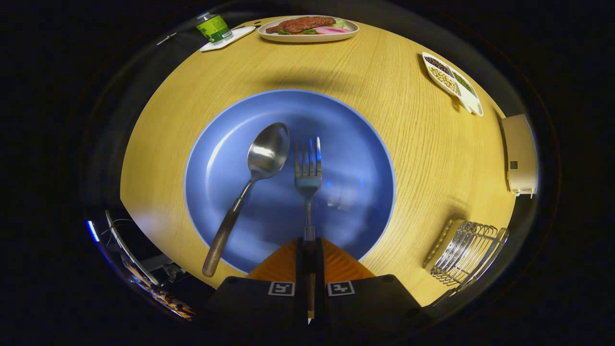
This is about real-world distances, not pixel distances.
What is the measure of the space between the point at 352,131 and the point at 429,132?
0.12m

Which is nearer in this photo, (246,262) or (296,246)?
(296,246)

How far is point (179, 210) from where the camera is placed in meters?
0.17

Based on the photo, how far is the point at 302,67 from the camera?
0.17 m

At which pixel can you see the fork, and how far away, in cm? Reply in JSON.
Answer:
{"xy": [308, 168], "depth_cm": 14.6}

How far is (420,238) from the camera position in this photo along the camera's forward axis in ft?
0.50

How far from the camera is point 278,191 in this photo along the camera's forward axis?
0.519 feet

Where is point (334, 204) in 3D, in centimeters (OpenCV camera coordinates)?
(2.3, 2.9, 15.5)

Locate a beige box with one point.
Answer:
[519,154]

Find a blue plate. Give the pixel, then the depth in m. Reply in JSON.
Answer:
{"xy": [355, 159], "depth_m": 0.152}

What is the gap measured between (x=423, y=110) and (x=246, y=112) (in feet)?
0.74

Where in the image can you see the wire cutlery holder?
(466, 254)

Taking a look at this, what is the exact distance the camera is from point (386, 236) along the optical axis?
0.511ft

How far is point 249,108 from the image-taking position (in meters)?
0.14

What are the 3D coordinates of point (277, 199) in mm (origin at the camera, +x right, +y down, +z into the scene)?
(-35, 23, 158)

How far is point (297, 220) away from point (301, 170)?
59 millimetres

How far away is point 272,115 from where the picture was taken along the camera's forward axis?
15.3 centimetres

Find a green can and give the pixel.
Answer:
(215, 27)

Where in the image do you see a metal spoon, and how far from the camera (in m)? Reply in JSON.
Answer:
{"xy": [262, 165], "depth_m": 0.147}

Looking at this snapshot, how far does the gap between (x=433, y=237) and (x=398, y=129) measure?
0.559 ft

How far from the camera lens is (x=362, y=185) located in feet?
0.49

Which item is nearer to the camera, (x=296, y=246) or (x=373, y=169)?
(x=296, y=246)
